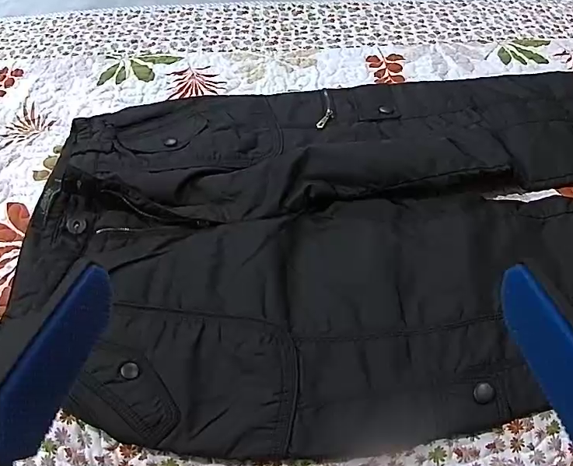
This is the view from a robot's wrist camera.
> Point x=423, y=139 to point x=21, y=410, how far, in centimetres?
54.7
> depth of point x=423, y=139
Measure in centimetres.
55.9
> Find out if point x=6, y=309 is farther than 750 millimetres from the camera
no
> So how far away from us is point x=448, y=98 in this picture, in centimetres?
63.6
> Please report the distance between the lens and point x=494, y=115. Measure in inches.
24.0
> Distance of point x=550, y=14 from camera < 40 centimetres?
no
